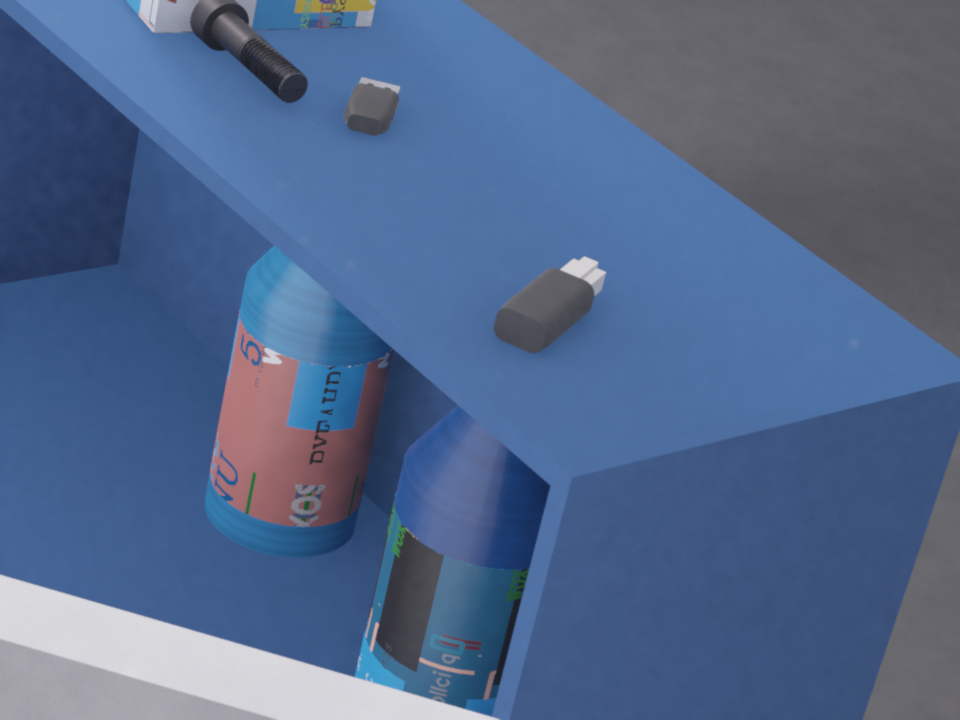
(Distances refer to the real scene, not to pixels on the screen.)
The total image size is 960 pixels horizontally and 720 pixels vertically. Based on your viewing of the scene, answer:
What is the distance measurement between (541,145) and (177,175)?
31.1 centimetres

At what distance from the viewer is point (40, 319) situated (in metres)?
1.28

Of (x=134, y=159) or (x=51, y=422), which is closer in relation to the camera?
(x=51, y=422)

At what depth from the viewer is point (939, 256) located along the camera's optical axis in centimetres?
346.8

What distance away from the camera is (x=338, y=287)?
2.949 ft

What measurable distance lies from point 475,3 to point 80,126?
102.63 inches

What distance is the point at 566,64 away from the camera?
147.15 inches

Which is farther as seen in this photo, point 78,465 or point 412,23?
point 78,465

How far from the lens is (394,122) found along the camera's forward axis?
1.00 metres

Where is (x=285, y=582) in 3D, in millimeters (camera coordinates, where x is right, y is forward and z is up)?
(-77, 1140, -88)

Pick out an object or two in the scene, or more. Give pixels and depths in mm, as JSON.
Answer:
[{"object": "bottle", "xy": [295, 416], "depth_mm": 1122}, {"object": "plug", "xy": [549, 305], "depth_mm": 884}]

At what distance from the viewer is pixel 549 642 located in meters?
0.86

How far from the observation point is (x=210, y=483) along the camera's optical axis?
3.825ft

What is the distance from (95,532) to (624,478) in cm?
36.3

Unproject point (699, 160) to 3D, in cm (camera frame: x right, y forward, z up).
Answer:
(27.1, 356.6, 24.6)

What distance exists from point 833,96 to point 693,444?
3.02 meters

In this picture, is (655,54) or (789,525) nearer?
(789,525)

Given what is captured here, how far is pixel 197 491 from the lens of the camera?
3.881 ft
